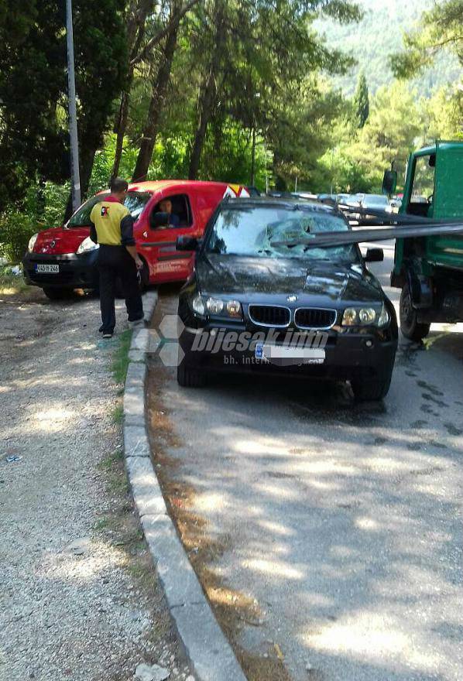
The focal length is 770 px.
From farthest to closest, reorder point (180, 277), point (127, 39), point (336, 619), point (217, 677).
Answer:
point (127, 39), point (180, 277), point (336, 619), point (217, 677)

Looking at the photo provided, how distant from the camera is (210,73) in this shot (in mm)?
26891

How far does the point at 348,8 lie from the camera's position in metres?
25.3

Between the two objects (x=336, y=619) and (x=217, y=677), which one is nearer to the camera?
(x=217, y=677)

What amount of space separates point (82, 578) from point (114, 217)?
5.40 metres

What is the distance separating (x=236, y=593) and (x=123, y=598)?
21.4 inches

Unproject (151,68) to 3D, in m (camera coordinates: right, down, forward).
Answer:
(-2.59, -8.78, 24.72)

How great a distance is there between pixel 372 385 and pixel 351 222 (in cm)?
343

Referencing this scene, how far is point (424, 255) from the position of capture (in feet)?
28.6

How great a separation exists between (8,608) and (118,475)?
1441mm

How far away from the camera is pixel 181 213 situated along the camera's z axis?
1280 cm

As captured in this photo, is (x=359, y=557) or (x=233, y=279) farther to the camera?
(x=233, y=279)

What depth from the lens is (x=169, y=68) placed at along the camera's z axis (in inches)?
952

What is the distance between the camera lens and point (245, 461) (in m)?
5.38

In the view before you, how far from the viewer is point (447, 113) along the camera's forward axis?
139 ft

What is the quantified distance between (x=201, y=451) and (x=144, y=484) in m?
1.05

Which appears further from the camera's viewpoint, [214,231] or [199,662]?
[214,231]

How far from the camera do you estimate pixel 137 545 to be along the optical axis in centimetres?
400

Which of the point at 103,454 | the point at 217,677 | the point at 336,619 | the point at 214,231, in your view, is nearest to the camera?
the point at 217,677

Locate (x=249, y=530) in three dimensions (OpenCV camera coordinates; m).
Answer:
(0.10, 1.08, 4.34)

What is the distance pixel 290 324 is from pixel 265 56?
2083 centimetres

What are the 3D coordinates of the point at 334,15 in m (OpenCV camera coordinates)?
(3.44, -10.93, 25.72)

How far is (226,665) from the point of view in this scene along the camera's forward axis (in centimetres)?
303
